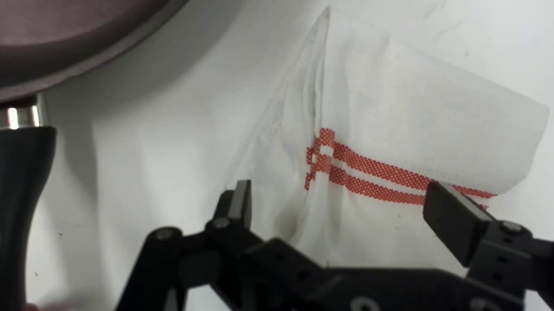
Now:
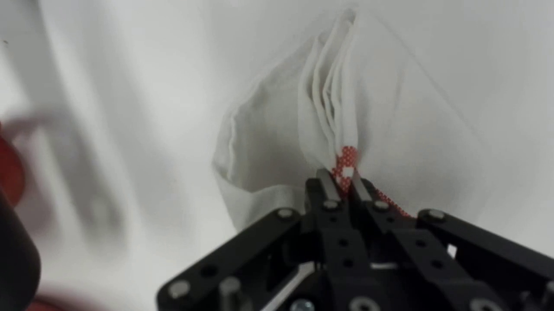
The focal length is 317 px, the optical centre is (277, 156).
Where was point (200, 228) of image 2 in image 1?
out of view
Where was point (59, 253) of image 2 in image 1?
out of view
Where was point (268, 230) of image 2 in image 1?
on the gripper
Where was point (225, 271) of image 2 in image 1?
on the gripper
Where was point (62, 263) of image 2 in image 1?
out of view
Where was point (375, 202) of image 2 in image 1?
on the gripper
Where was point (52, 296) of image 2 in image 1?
out of view
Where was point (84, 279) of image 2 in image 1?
out of view
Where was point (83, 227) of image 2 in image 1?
out of view
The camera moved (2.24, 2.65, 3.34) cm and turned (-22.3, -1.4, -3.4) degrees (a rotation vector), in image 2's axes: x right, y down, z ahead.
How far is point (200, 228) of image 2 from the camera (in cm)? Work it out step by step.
Match in image 1: out of view, so can't triangulate
Depth: about 24.6 cm
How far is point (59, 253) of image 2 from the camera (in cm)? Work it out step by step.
Match in image 1: out of view, so can't triangulate
Depth: about 24.5 cm
